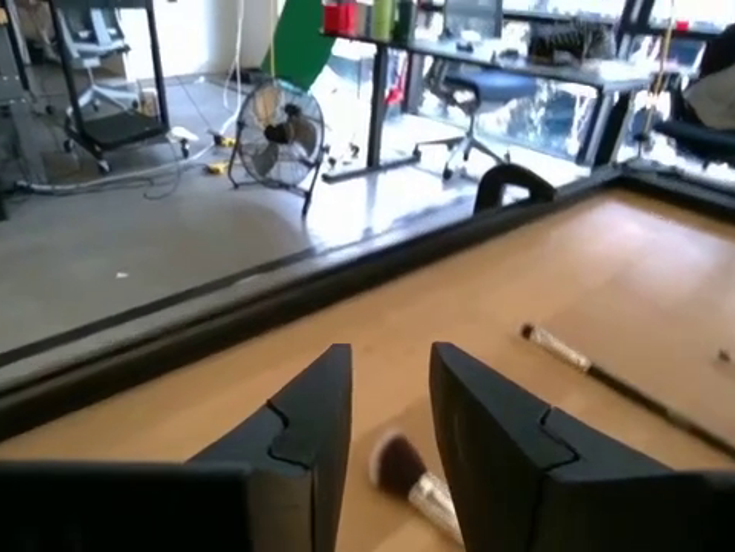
How far from the camera would you say the surface at (156, 175) is?
2.79m
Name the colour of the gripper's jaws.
Dark grey or black
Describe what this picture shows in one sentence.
A dark two-jawed gripper reaches over a wooden tabletop with makeup-style brushes on it, with a fan, desks and office chairs in a bright room behind.
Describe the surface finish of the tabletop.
Smooth, light wood-like, slightly shiny
